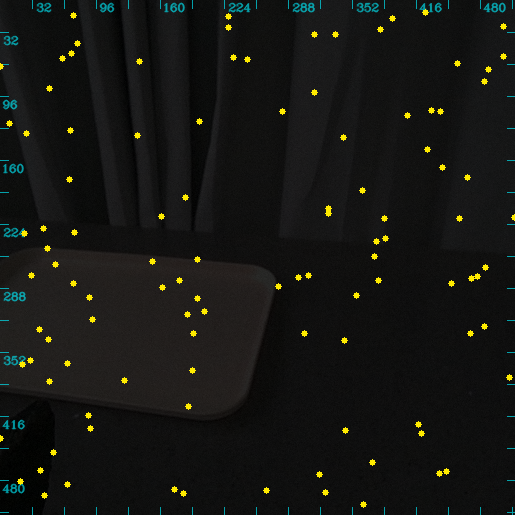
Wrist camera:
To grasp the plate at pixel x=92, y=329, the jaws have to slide left.
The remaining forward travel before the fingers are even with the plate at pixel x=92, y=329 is 14in.
